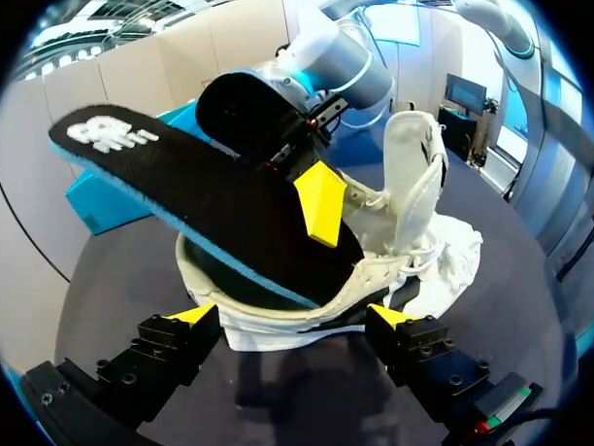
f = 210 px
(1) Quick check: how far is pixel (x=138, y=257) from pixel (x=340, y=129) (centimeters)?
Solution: 54.9
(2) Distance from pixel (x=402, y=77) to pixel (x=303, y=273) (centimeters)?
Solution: 243.8
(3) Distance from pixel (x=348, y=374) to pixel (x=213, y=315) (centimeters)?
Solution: 13.0
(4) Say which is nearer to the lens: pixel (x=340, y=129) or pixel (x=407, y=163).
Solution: pixel (x=407, y=163)
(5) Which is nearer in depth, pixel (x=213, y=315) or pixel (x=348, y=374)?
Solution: pixel (x=213, y=315)
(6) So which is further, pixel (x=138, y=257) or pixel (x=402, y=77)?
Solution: pixel (x=402, y=77)
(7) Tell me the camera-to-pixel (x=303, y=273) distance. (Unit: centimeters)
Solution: 9.4
